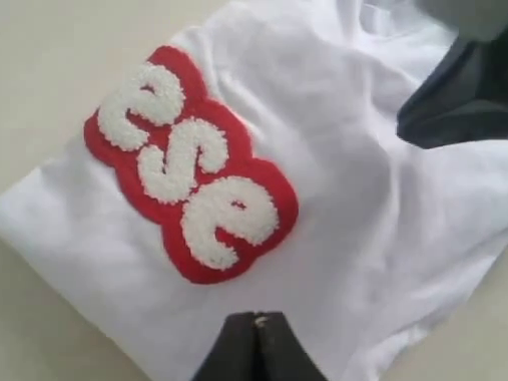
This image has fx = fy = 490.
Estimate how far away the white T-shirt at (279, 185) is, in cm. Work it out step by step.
Physical size: about 19.0 cm
Opposite edges: (149, 62), (430, 329)
Size in the image = sqrt((430 - 149)^2 + (329 - 62)^2) = 388 px
Depth = focal length * physical size / size in the image = 490 * 19.0 / 388 = 24.0 cm
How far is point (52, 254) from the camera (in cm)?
24.4
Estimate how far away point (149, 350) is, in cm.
24.0
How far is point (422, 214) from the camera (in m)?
0.23
